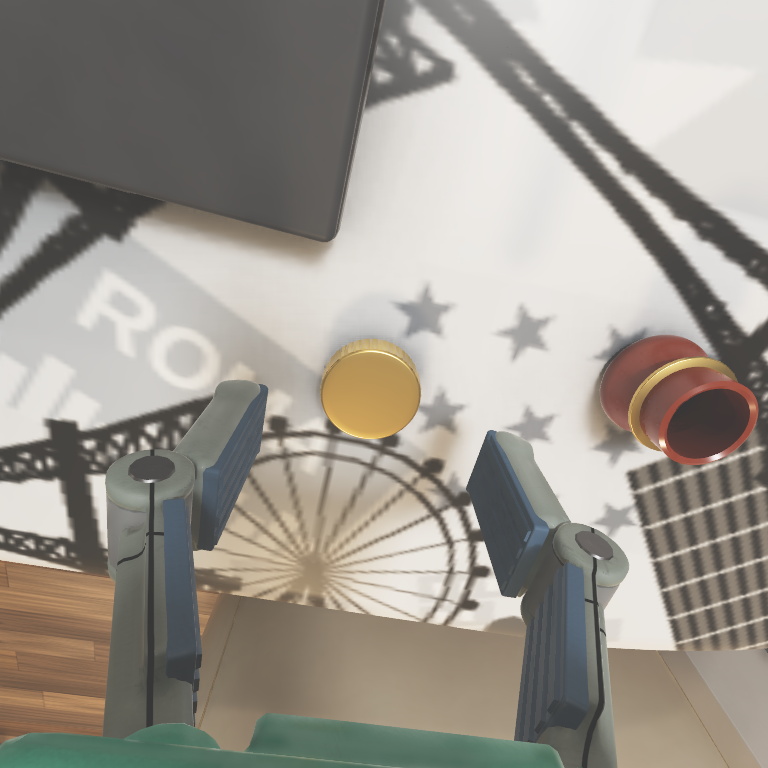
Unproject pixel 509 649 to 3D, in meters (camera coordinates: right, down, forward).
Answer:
(0.212, 0.450, 0.751)

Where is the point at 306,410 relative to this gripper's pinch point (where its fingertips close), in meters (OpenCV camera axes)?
(-0.027, -0.010, 0.050)

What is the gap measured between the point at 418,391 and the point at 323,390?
1.34 inches

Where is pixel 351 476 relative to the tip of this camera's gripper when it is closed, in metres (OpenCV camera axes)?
(-0.011, 0.019, 0.063)

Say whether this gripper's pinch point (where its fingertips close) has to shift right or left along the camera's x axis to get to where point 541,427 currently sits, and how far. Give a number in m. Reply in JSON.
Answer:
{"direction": "right", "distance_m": 0.067}

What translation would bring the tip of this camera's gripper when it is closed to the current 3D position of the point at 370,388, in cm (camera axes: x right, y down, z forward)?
(-0.2, -1.9, 3.3)

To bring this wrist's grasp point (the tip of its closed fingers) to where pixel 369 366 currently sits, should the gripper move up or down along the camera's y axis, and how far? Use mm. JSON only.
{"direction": "up", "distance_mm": 27}

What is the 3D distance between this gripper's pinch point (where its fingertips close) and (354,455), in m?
0.06

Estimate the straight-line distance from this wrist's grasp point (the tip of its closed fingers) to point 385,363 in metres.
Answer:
0.04

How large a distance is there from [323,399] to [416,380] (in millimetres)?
34

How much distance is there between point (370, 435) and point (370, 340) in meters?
0.04

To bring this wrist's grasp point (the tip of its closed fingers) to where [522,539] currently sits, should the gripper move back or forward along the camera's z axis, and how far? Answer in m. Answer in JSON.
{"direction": "back", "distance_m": 0.025}

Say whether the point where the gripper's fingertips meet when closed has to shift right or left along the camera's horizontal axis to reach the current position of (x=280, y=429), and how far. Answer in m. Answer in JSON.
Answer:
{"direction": "left", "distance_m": 0.039}

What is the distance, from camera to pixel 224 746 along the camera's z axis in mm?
544

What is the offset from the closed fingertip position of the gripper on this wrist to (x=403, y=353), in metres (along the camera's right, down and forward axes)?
(0.010, -0.032, 0.038)

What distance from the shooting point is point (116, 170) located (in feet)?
0.37

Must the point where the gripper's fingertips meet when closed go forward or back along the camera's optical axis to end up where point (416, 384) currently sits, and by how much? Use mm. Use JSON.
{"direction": "forward", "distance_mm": 33}

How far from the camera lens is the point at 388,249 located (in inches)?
5.91

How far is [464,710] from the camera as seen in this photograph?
643 millimetres

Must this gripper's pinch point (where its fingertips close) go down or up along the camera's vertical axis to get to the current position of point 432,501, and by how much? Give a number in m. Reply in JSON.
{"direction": "down", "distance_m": 0.031}
